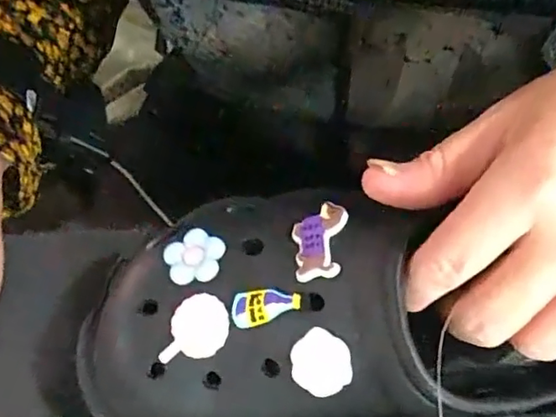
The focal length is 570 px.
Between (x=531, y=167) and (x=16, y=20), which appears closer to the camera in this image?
(x=531, y=167)

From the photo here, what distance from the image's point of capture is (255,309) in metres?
0.209

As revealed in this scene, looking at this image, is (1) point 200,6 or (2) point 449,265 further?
(1) point 200,6

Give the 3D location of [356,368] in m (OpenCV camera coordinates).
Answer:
(0.027, 0.055, 0.189)

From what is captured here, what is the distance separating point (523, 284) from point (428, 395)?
46mm

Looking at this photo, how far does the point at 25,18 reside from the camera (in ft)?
1.146

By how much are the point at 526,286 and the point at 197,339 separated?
118mm

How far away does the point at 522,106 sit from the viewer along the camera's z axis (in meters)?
0.186

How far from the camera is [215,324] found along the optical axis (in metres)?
0.214

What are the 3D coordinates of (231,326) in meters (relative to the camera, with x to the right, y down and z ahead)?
(-0.017, 0.045, 0.212)

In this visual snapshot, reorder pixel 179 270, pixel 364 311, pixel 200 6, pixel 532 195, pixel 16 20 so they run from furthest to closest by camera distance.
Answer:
1. pixel 16 20
2. pixel 200 6
3. pixel 179 270
4. pixel 364 311
5. pixel 532 195

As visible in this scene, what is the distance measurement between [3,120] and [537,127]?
262 millimetres

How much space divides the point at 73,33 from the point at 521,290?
1.026 feet

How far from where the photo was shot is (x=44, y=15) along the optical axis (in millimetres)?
351

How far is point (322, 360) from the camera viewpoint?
0.195 m

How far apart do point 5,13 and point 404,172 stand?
0.866ft

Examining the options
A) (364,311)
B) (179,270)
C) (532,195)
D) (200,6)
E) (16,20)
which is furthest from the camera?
(16,20)

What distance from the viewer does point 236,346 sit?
0.210m

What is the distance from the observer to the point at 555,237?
163 mm

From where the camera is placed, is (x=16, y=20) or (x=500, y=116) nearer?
(x=500, y=116)

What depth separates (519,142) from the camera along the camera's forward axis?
172 mm

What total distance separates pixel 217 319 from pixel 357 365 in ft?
0.186

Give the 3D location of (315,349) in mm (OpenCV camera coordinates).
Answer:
(14, 50, 196)
